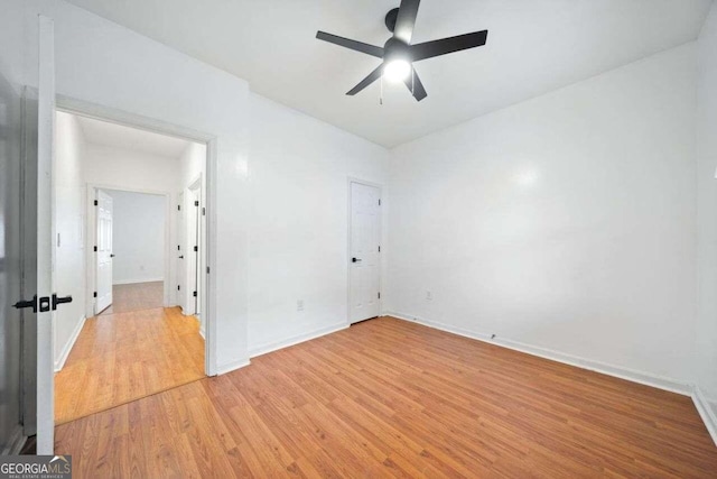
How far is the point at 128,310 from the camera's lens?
174 inches

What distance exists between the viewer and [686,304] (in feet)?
6.88

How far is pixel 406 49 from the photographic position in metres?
1.69

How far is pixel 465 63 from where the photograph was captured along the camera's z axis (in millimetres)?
2287

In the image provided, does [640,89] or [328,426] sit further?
[640,89]

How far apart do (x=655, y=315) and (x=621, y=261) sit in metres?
0.49

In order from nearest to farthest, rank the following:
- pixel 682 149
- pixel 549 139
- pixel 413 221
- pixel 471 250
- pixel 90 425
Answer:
pixel 90 425, pixel 682 149, pixel 549 139, pixel 471 250, pixel 413 221

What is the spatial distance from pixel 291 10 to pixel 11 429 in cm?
308

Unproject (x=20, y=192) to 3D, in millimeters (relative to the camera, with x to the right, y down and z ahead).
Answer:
(-2038, -284, 1552)

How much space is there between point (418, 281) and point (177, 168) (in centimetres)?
478

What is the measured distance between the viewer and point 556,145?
2717mm

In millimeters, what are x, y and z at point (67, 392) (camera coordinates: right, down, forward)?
(-2312, 1212, 2045)

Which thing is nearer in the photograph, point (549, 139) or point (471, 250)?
point (549, 139)

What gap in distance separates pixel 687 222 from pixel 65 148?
5.90 metres

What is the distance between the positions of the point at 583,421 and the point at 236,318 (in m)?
2.88

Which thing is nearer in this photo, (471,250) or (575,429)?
(575,429)

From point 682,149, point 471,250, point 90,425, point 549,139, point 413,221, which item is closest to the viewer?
point 90,425

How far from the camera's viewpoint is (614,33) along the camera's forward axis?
1.98m

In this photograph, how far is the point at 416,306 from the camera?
13.0ft

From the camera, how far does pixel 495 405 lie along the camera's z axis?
1.95 meters

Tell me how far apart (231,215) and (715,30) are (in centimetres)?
392

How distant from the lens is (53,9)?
5.57 feet

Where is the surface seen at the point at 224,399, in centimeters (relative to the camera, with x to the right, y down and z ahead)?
(-104, 125, 200)
